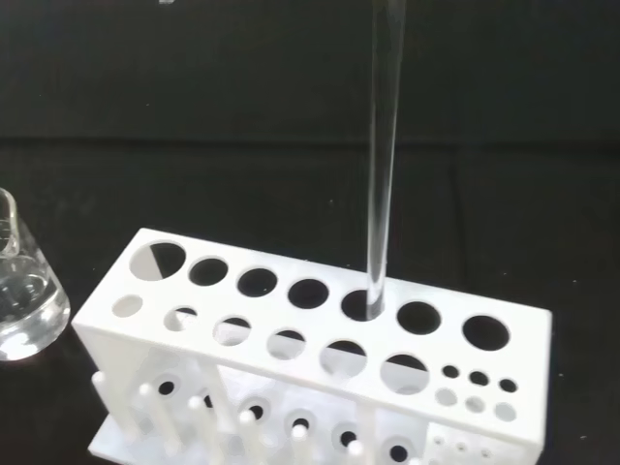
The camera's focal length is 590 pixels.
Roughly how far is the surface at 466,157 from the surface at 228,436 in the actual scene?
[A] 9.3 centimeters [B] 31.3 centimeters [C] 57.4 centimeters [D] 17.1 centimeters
B
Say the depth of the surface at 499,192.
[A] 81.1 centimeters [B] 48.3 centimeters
B
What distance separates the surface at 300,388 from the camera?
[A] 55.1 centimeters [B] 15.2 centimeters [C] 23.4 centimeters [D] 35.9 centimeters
D
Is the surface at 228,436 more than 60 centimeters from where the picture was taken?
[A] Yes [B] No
B
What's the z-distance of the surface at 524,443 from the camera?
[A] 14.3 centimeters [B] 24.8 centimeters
B
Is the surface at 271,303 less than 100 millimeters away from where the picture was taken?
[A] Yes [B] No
B
